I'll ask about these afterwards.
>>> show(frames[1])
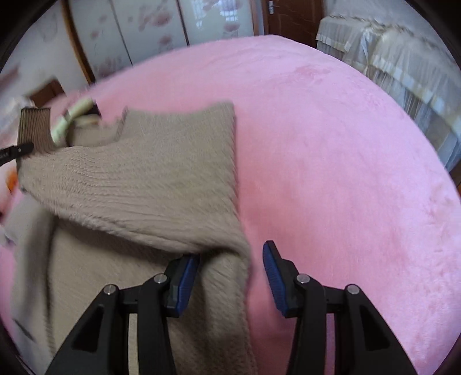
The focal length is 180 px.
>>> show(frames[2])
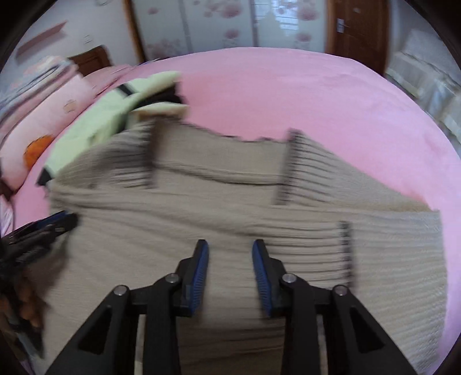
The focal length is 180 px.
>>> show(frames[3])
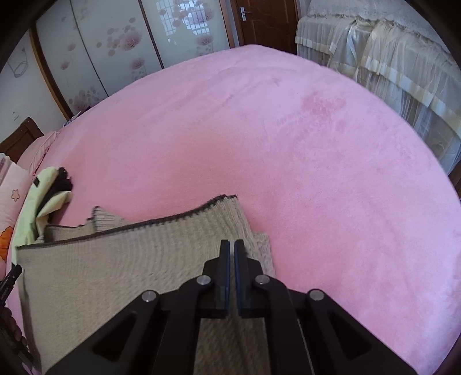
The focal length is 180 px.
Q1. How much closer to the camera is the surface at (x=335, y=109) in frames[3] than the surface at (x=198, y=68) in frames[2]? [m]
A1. 0.268 m

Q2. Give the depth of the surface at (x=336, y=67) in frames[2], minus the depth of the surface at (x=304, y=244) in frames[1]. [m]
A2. 0.349 m

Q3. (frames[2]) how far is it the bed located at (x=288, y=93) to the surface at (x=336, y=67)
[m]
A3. ~0.493 m

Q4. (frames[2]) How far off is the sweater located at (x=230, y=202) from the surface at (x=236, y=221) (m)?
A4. ~0.021 m

